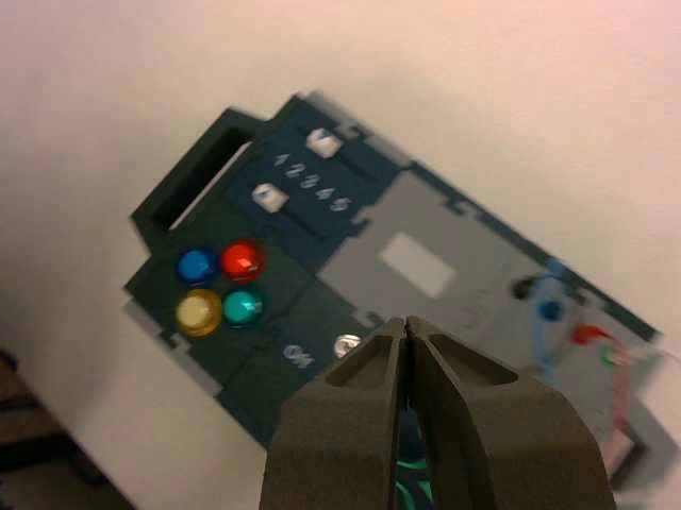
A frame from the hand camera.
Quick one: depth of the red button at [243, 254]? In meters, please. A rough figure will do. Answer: 0.32 meters.
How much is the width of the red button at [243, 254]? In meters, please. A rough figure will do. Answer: 0.03 meters or so.
